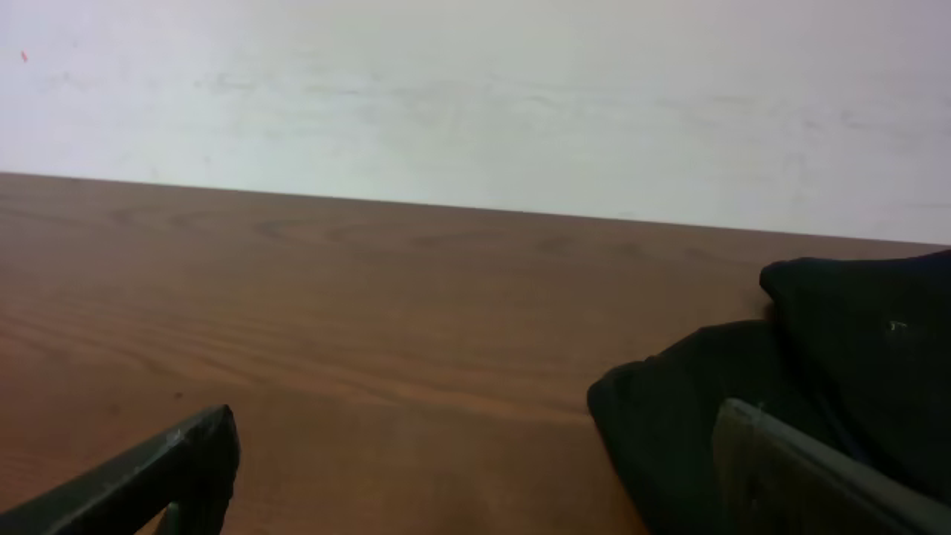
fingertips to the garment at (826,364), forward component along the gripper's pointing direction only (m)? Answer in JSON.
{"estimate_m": 0.20}
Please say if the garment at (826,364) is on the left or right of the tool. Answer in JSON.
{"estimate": "right"}
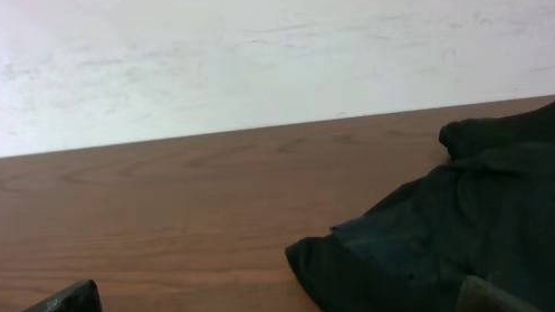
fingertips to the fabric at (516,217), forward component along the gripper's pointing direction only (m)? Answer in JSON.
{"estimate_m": 0.18}
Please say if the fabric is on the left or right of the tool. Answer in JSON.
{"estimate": "right"}
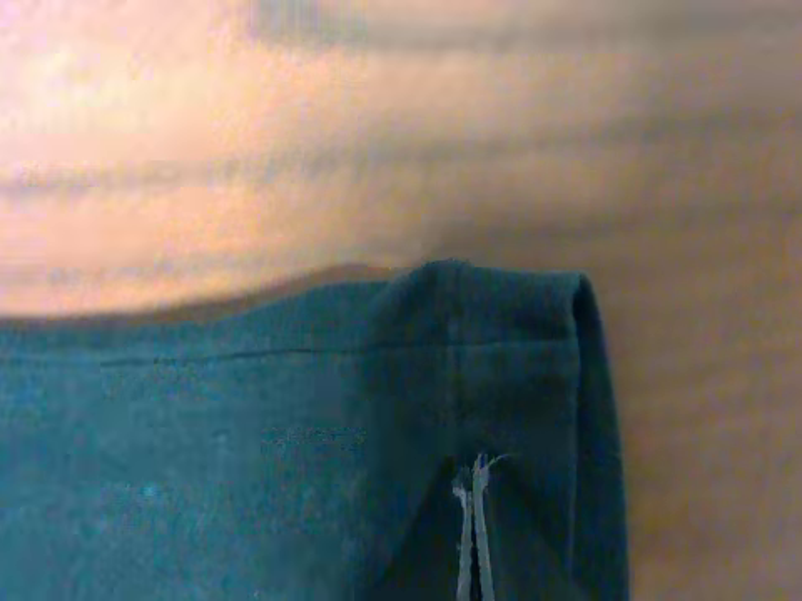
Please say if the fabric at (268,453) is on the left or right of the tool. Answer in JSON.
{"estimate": "left"}
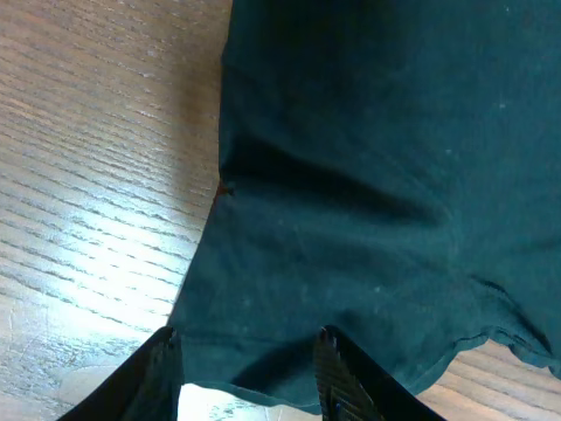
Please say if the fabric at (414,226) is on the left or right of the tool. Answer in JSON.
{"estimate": "right"}
